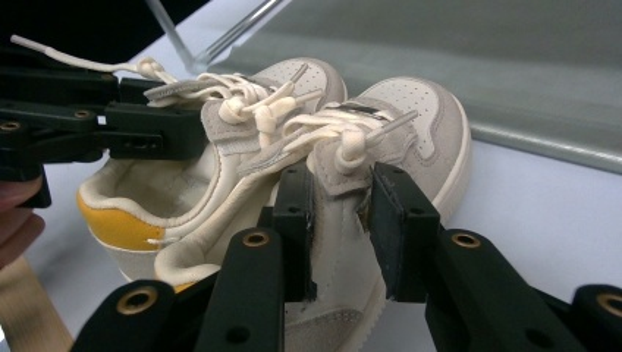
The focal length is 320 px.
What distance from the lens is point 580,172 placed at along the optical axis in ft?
0.51

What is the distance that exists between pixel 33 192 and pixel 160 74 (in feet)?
0.25

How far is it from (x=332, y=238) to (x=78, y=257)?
0.20m

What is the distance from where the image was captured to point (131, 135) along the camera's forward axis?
12.1 centimetres

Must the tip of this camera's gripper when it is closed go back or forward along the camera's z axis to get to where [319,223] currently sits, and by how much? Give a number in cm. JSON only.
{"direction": "back", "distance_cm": 2.2}

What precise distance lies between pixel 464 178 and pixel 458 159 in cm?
1.1

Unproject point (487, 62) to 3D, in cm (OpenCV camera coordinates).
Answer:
(12.1, -7.8, 21.7)

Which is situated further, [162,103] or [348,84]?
[348,84]

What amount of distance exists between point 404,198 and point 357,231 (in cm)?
2.3

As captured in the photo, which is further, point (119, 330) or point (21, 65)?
point (21, 65)

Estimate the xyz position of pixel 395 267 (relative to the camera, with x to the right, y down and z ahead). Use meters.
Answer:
(0.021, 0.023, 0.078)

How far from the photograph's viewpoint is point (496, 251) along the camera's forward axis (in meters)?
0.07

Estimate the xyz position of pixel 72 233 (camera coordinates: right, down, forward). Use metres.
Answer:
(-0.167, 0.041, 0.223)

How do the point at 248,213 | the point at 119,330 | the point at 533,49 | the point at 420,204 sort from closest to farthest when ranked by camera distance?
the point at 119,330
the point at 420,204
the point at 248,213
the point at 533,49

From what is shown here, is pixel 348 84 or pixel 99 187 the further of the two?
pixel 348 84

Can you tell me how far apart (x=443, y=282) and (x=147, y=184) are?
13.2 cm

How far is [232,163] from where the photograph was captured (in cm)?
11.1

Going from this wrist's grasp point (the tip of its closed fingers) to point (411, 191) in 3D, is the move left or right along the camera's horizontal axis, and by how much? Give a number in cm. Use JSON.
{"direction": "right", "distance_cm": 1.7}

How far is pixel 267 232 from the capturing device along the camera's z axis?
73mm

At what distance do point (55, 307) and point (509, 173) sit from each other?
266mm

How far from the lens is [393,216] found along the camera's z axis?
0.256ft

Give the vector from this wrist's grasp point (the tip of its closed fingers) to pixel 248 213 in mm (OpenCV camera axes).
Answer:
(-32, 7, 6)

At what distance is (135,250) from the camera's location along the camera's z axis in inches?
4.90

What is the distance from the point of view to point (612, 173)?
15.0cm

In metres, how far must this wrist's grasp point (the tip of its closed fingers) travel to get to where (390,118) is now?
0.04

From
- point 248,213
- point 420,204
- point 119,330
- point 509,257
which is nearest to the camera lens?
point 119,330

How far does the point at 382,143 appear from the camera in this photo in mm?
112
